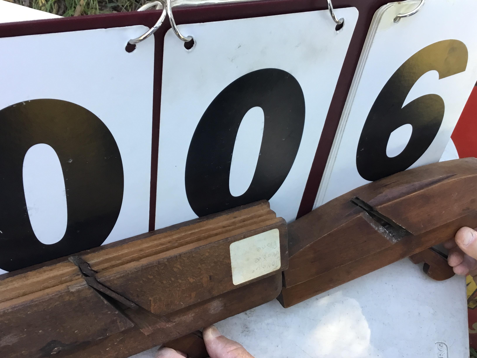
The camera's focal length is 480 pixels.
the white flip card at [245, 110] distance from viewpoint: 34.0 centimeters
the paper label on plane at [255, 256] distance from viewpoint: 36.4 centimeters
pixel [318, 239] distance from viewpoint: 39.0 centimeters
pixel [277, 18] distance from viewpoint: 30.5 centimeters
